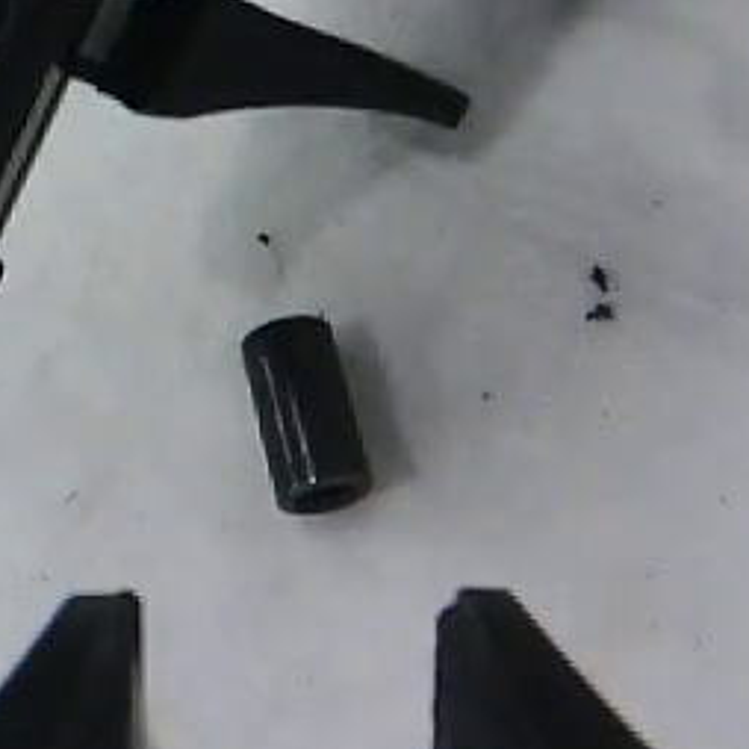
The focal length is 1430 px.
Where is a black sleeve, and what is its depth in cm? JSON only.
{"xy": [305, 417], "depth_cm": 26.5}
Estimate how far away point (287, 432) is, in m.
0.266
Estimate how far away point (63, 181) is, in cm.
32.2
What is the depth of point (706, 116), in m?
0.262
